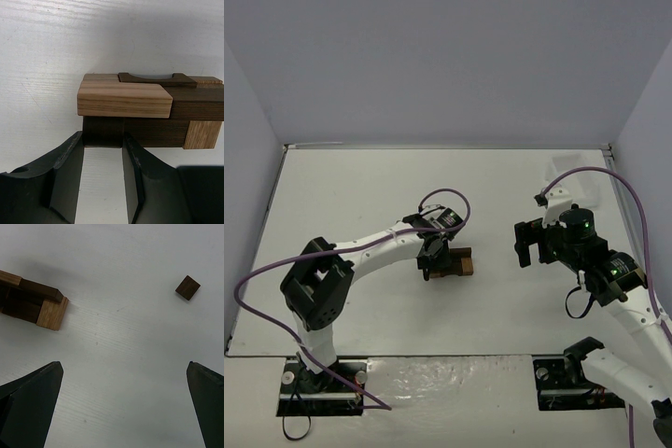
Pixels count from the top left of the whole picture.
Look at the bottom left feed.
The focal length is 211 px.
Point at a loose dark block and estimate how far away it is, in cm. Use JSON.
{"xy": [188, 288], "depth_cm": 35.6}
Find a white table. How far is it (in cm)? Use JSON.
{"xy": [130, 332], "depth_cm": 36.4}
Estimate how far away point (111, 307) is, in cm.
36.9
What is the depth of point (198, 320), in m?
0.367
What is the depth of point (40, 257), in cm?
38.0
